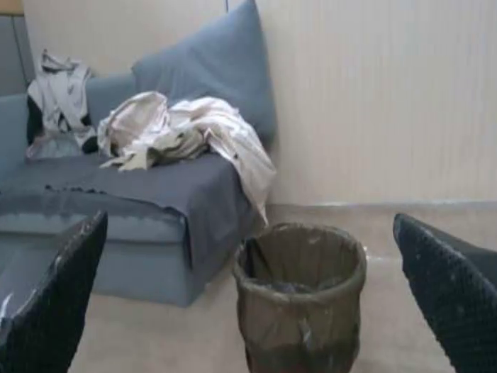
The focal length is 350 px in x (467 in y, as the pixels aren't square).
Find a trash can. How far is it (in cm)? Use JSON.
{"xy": [300, 274], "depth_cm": 76.3}
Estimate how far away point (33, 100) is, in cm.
187.2
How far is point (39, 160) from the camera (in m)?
1.756
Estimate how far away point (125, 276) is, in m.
1.135
